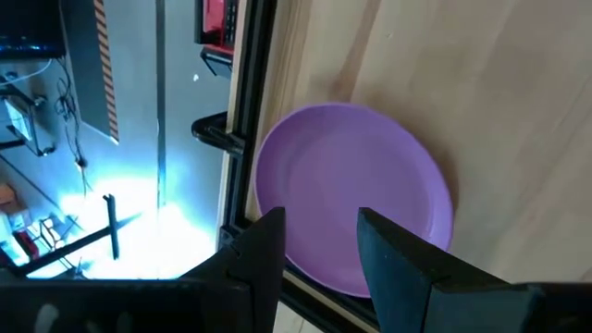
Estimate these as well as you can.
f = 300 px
Question: So if I just push forward from here, do I pass within 2.3 centimetres of the purple round plate seen at x=342, y=161?
A) No B) Yes
Answer: A)

Question: How far forward until the jaws are level with the purple round plate seen at x=342, y=161?
A) 58.4 centimetres B) 10.0 centimetres C) 32.4 centimetres D) 18.0 centimetres
Answer: D)

